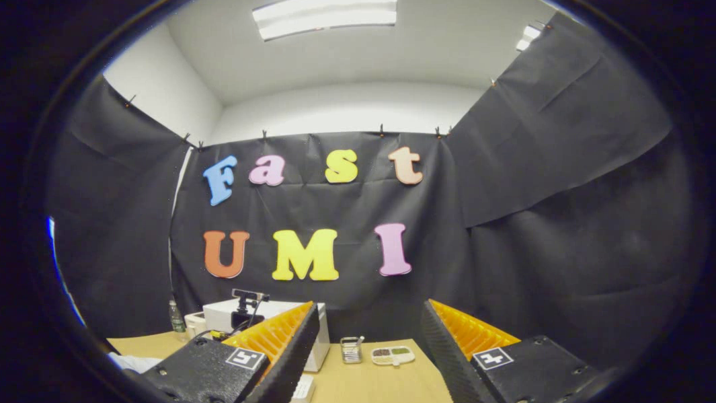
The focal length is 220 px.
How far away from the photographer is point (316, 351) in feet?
1.76

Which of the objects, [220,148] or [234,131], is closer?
[220,148]

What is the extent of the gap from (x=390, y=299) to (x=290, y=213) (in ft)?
2.43

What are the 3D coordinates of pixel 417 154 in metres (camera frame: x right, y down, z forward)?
(0.365, -0.333, 1.256)

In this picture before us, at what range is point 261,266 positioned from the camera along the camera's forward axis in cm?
99.5

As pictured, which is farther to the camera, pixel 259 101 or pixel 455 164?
pixel 259 101

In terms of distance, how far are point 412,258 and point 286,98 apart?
2.12 meters

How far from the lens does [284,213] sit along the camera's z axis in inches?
44.95

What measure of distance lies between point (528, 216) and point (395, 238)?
65.3cm

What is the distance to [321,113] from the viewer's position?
181.5 cm

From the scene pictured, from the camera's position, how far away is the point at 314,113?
1818 mm

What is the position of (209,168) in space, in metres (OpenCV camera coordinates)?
(-0.960, -0.264, 1.132)

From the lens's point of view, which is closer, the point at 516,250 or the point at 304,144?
the point at 516,250

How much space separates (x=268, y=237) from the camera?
1079 mm

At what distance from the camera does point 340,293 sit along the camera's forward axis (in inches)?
38.08

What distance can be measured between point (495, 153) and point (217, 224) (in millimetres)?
1491

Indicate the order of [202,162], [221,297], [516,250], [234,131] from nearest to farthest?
[516,250] → [221,297] → [202,162] → [234,131]

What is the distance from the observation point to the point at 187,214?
0.96 metres

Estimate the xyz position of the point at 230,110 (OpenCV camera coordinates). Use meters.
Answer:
(-1.484, -1.245, 1.982)

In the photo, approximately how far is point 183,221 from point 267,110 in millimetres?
1529

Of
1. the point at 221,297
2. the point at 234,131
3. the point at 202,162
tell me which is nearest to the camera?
the point at 221,297

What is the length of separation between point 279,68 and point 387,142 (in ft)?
5.70

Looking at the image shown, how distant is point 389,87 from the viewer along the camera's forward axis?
1984 millimetres
